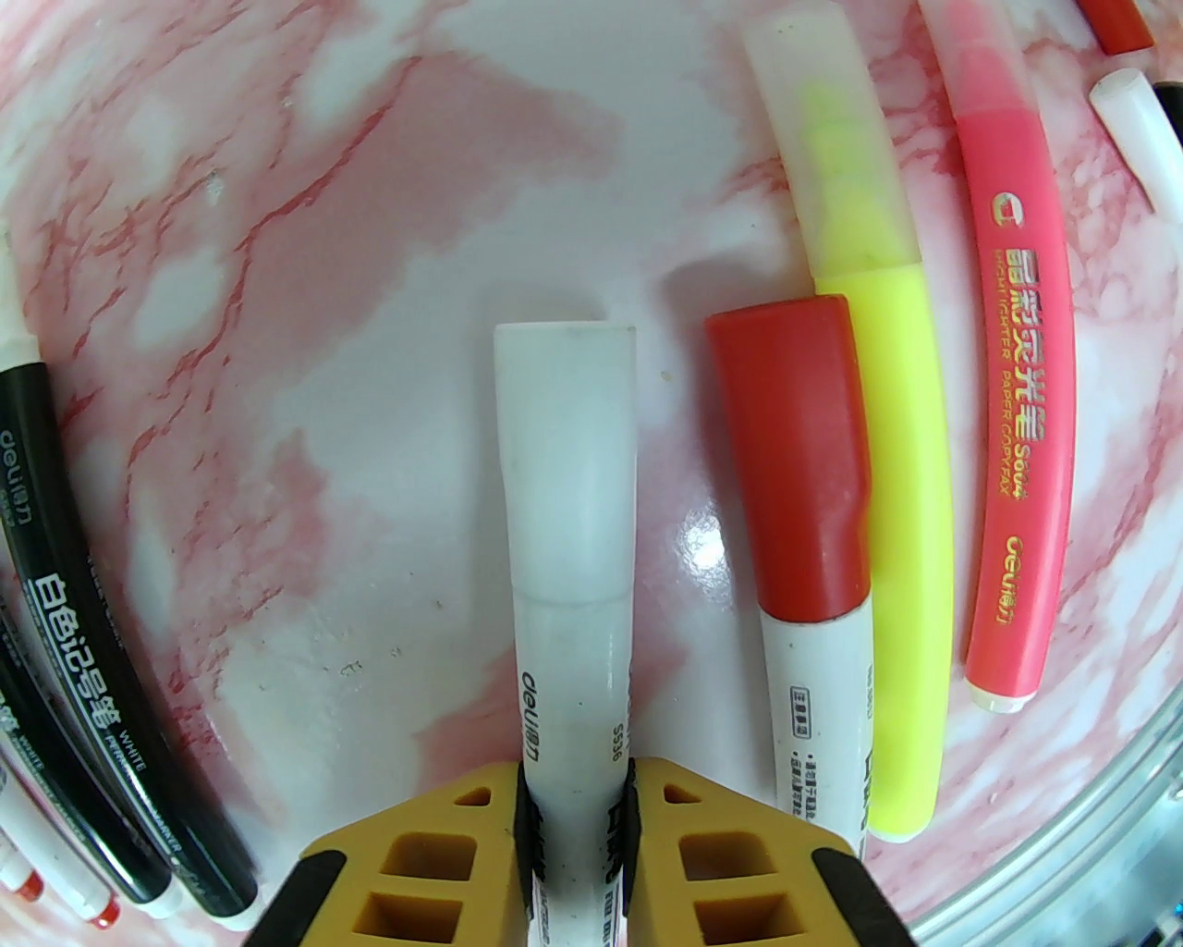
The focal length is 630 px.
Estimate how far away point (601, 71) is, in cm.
6.8
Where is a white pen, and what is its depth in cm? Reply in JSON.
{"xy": [565, 376], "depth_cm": 6.3}
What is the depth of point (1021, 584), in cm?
7.6
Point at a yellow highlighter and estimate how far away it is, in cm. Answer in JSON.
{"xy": [807, 60], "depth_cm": 6.1}
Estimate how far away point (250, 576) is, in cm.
8.1
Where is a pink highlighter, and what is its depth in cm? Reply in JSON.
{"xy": [1000, 129], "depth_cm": 6.1}
